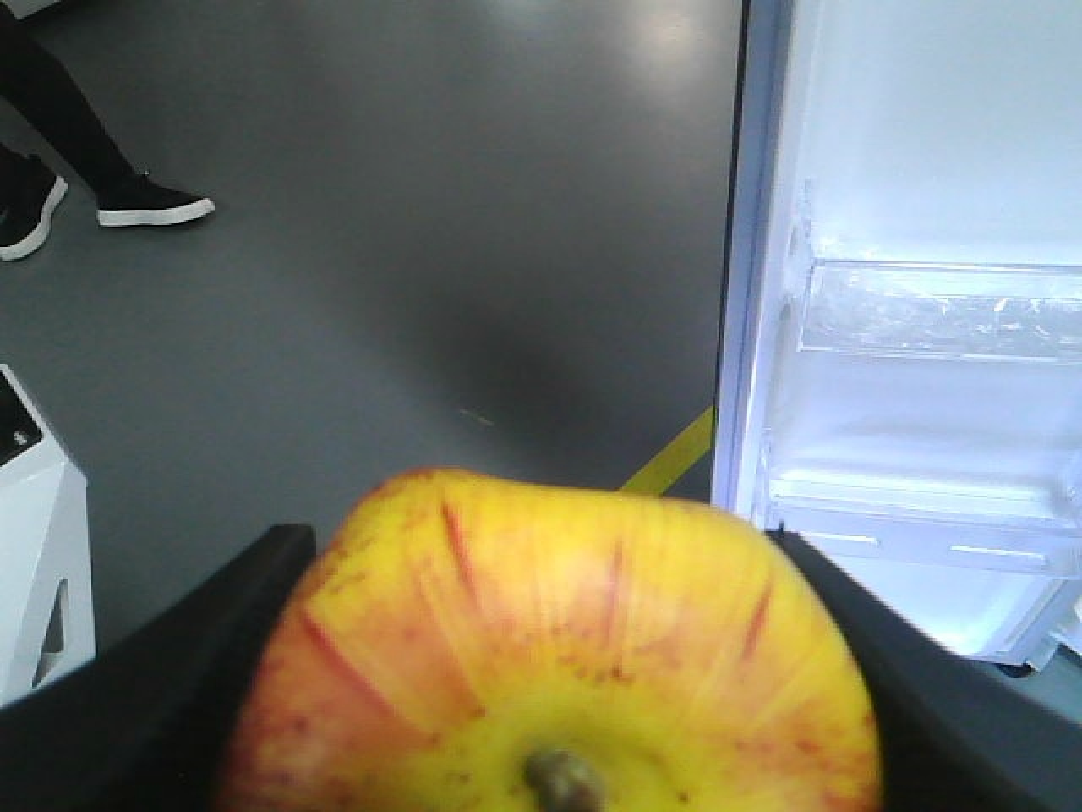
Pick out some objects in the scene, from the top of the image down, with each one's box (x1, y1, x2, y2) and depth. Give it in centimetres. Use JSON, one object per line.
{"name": "clear plastic drawer cabinet", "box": [713, 0, 1082, 667], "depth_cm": 66.9}
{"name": "black shoe", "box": [0, 156, 68, 261], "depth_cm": 192.5}
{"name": "black shoe", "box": [98, 173, 215, 227], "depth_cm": 191.2}
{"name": "clear plastic drawer cabinet", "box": [0, 365, 95, 705], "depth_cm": 52.3}

